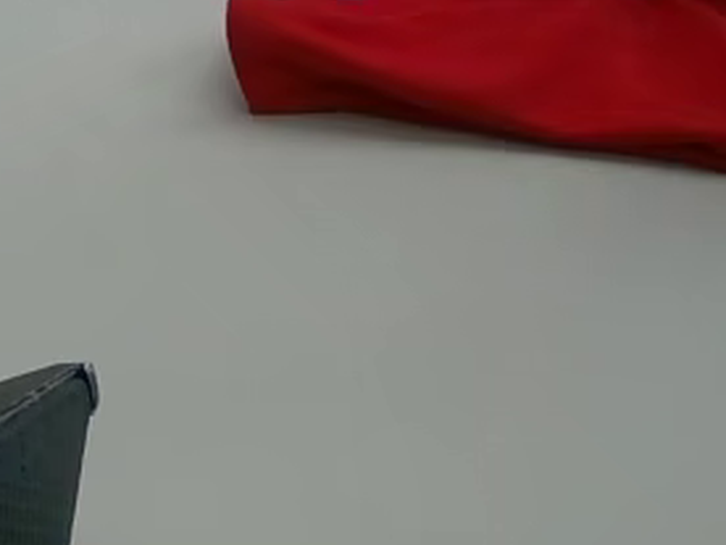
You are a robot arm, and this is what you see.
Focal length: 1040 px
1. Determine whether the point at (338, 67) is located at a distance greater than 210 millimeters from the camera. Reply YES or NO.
YES
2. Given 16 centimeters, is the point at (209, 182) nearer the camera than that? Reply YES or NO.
NO
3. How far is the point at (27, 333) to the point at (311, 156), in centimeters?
Approx. 12.7 centimeters
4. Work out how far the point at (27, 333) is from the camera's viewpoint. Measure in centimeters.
Approx. 27.0 centimeters
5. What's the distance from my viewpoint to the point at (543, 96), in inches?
Approx. 14.6 inches
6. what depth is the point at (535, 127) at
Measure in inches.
Approx. 14.5 inches
